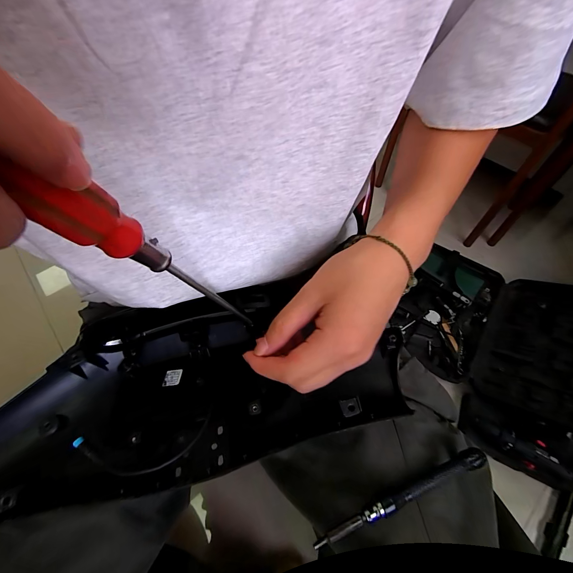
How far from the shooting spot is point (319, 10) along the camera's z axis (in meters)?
0.13

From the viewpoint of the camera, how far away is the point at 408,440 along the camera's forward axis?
23.8 cm

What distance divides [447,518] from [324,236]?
23.6cm

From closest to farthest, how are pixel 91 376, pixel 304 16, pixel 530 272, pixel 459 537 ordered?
pixel 304 16 < pixel 459 537 < pixel 91 376 < pixel 530 272

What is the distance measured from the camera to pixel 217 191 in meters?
0.21

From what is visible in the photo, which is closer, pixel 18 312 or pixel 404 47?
pixel 404 47

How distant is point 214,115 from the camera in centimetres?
16.6

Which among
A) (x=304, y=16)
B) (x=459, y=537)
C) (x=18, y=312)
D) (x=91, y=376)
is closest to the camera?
(x=304, y=16)

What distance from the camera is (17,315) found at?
1777mm

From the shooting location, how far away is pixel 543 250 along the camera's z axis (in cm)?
110.4

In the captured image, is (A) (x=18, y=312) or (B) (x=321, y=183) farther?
(A) (x=18, y=312)

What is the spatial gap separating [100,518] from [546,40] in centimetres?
47.1

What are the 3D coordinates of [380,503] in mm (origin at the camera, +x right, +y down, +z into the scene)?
(68, 158, 205)

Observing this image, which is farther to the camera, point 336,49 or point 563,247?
point 563,247

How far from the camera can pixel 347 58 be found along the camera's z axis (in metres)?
0.15

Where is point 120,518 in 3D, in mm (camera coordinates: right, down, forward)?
(-143, 200, 242)

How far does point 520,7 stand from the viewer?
16.6cm

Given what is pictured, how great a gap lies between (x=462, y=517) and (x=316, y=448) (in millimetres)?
119

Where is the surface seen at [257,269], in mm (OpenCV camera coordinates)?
(-26, -15, 248)

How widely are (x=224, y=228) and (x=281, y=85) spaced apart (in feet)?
0.35

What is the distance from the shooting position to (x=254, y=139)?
7.03 inches

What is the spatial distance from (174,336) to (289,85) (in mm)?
270
